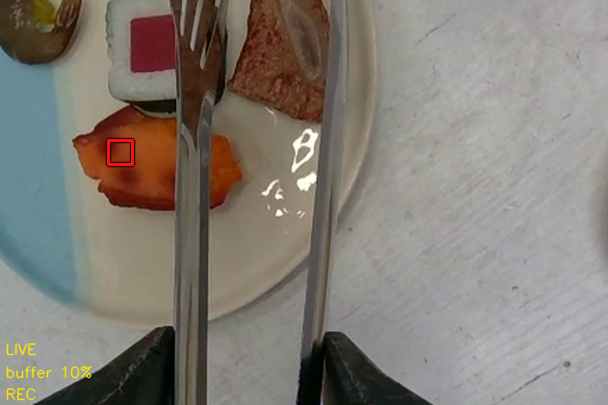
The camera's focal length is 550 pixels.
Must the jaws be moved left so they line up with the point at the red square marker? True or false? true
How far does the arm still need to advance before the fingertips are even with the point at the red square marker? around 3.9 inches
